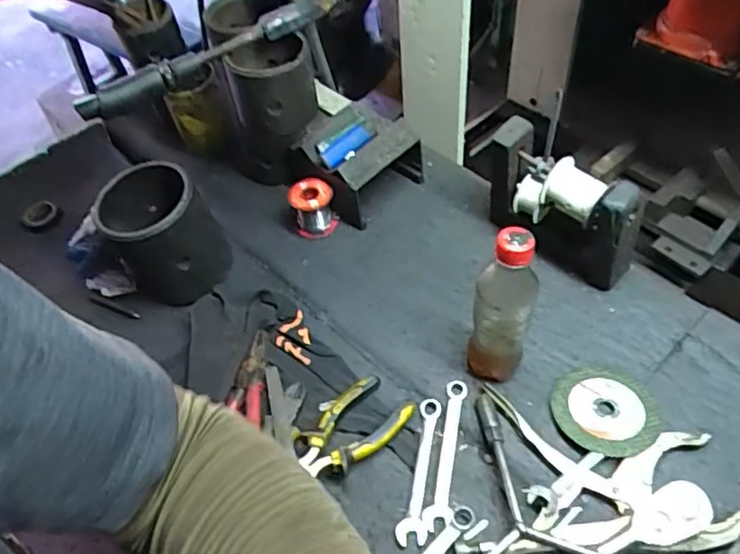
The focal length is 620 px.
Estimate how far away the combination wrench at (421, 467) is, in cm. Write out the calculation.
Opposite edges: (422, 401), (406, 547)
Physical span parallel to the image plane ≈ 13.7 cm
Span in pixels = √((422 - 406)² + (547 - 401)²) = 147 px
Distance from the camera = focal length × physical span / span in pixels = 620 × 13.7 / 147 = 57.8 cm
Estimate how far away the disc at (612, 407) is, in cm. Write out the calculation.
Opposite edges: (550, 412), (659, 412)
Physical span parallel to the image plane ≈ 10.5 cm
Span in pixels = 659 - 550 = 109 px
Distance from the camera = focal length × physical span / span in pixels = 620 × 10.5 / 109 = 59.7 cm
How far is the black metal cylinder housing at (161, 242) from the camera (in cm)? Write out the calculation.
Opposite edges: (121, 171), (208, 292)
Physical span parallel to the image plane ≈ 17.1 cm
Span in pixels = √((208 - 121)² + (292 - 171)²) = 149 px
Distance from the camera = focal length × physical span / span in pixels = 620 × 17.1 / 149 = 71.2 cm
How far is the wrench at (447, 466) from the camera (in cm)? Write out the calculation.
Opposite edges: (453, 380), (434, 532)
Physical span parallel to the image plane ≈ 14.2 cm
Span in pixels = √((453 - 434)² + (532 - 380)²) = 153 px
Distance from the camera = focal length × physical span / span in pixels = 620 × 14.2 / 153 = 57.5 cm
